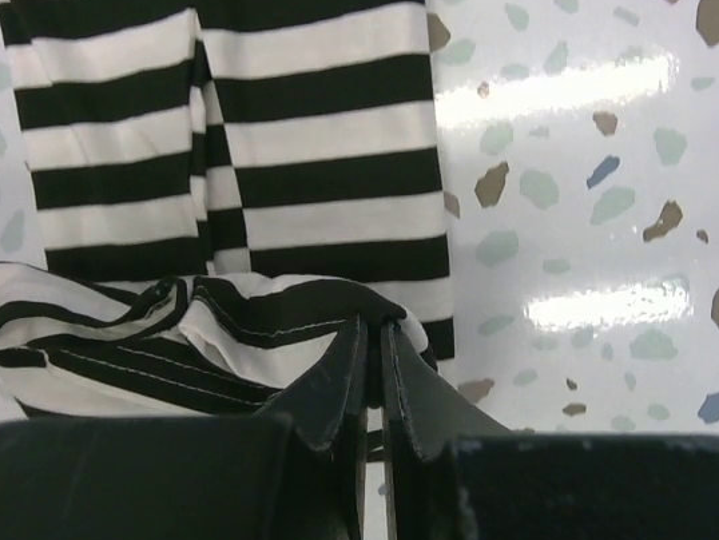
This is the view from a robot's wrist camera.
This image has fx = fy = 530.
From the viewpoint of this photo, point (346, 64) is 22 centimetres away.
Comparing point (19, 102) with point (509, 463), the object at greater depth is point (19, 102).
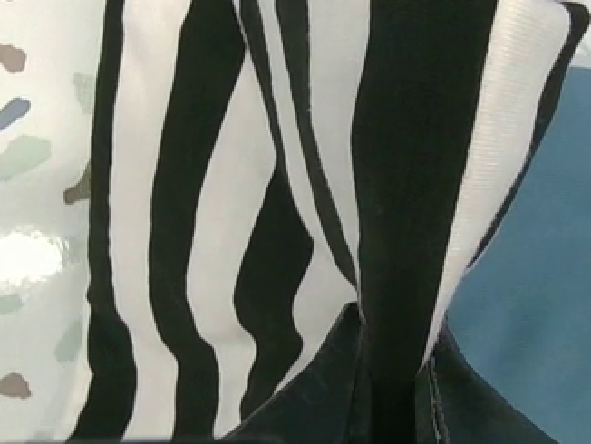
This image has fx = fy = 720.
From the viewpoint of this photo, point (171, 419) is 23 centimetres away.
Comparing point (383, 330) with point (124, 252), the object at greater depth is point (124, 252).
